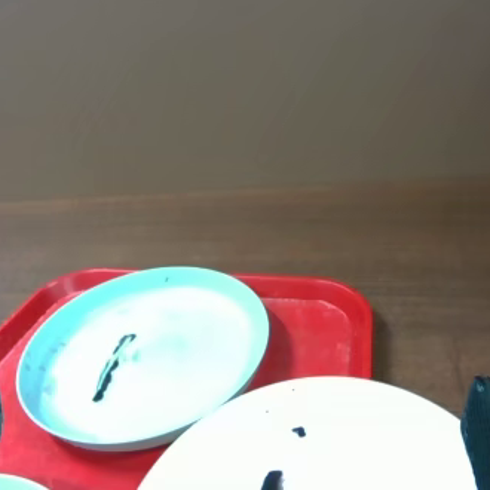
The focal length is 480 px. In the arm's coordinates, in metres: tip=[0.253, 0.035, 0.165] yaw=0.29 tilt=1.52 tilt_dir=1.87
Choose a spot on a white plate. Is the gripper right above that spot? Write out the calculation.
White plate: at (339, 431)
Where the gripper would land: below the image
Error right in the image ~ 0.040 m
Error up in the image ~ 0.121 m
Image right, in the arm's axes = (cos(yaw), sin(yaw)) = (cos(0.29), sin(0.29)) = (0.958, 0.286)
Image up, in the arm's axes = (-sin(yaw), cos(yaw)) = (-0.286, 0.958)
Move = error right * image right + error up * image up = 0.040 * (0.958, 0.286) + 0.121 * (-0.286, 0.958) = (0.004, 0.127) m
New position = tip + move = (0.253, 0.035) + (0.004, 0.127) = (0.257, 0.162) m
Length of the move = sqrt(0.004**2 + 0.127**2) = 0.127 m
Lined up (within 0.02 m)? 0.127 >= 0.02, so no
